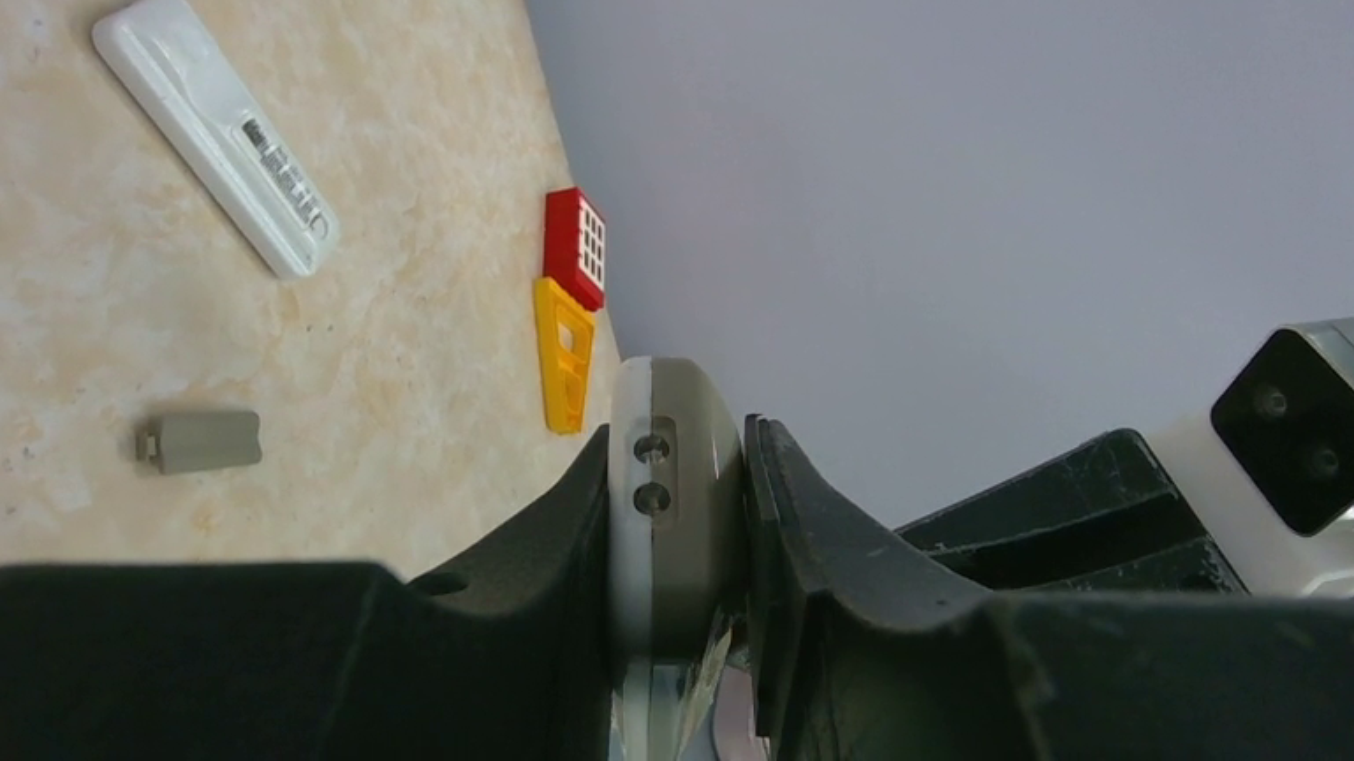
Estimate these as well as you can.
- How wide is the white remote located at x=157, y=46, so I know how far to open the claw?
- Approximately 41 mm.
